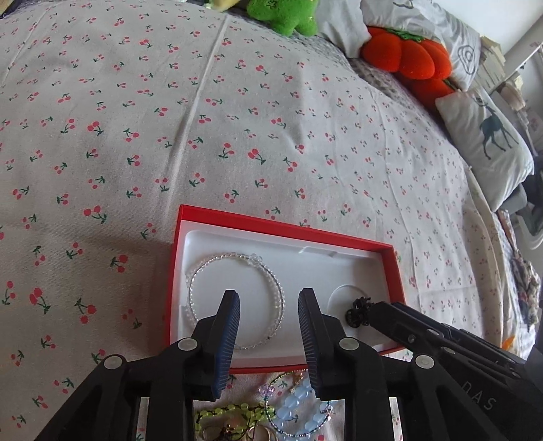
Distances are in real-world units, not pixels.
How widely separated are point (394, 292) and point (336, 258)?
0.206 ft

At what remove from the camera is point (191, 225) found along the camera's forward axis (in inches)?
5.97

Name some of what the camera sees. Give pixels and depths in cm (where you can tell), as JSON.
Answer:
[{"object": "orange pumpkin cushion", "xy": [407, 61], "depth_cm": 53.4}, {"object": "clear beaded bracelet", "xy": [278, 291]}, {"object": "red box", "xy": [281, 225], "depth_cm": 16.7}, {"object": "light blue bead bracelet", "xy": [296, 401]}, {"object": "deer pillow", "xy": [489, 135]}, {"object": "black beaded ring", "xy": [356, 310]}]

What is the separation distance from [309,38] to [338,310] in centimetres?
62.9

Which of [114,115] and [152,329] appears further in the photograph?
[114,115]

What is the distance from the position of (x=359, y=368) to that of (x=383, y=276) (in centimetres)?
16.1

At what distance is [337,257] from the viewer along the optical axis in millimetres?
198

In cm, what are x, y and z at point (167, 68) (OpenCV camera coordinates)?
(-12.4, -19.0, 23.5)

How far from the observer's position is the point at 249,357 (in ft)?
0.446

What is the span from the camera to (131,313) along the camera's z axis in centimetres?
14.2

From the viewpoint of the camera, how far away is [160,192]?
186 mm

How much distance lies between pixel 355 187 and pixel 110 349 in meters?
0.303

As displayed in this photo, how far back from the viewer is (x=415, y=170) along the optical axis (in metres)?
0.402

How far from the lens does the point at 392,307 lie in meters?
0.144

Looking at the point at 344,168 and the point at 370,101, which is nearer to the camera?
the point at 344,168

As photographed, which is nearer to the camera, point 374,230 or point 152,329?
point 152,329

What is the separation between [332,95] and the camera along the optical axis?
0.336 metres

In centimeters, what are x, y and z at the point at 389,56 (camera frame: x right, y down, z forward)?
(34.4, -50.6, 54.7)
